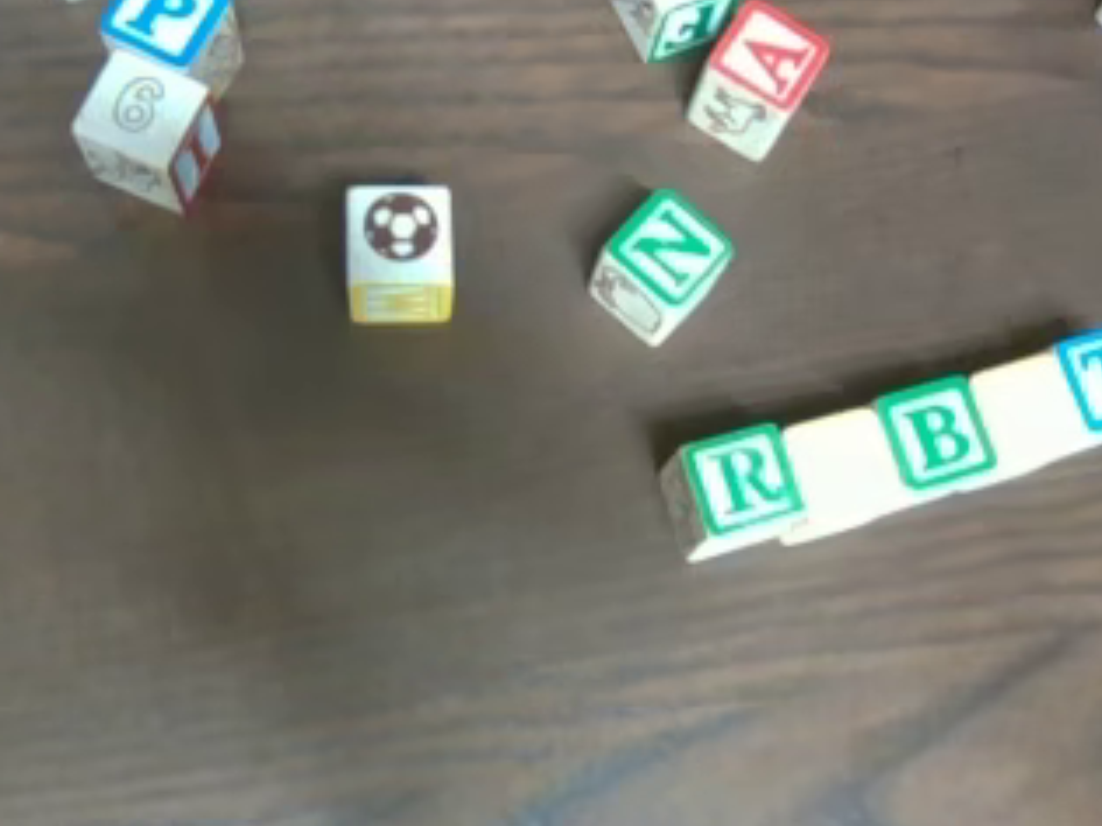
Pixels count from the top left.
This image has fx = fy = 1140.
Prompt: For a person standing where the camera is and facing the same way, which hand, right or left, is nearer to the blue-faced cube seen at (169, 22)?
Response: left

Prompt: If I stand where the camera is, which way do I move my hand to go from the green-faced cube seen at (729, 477) to the ball block seen at (145, 131), right or left?
Response: left

Prompt: Which direction, right or left, should a viewer glance to move from the green-faced cube seen at (729, 477) over to the blue-faced cube seen at (169, 22) in this picture?
Response: left

